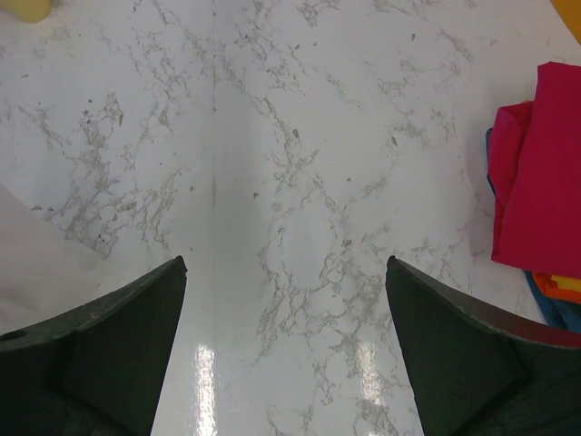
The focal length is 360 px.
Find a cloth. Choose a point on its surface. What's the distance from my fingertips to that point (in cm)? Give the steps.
Where the fingertips would meet: at (284, 268), depth ≈ 14.9 cm
Cloth: at (536, 144), depth ≈ 35.3 cm
Ahead = object depth − fingertip depth = 35.3 − 14.9 = 20.4 cm
Right of the fingertips ≈ 25.1 cm
Down from the fingertips ≈ -9.5 cm
Distance = √(ahead² + right² + down²) = √(20.4² + 25.1² + (-9.5)²) = 33.7 cm
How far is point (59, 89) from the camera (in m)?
0.526
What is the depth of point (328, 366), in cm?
38.1
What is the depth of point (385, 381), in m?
0.372
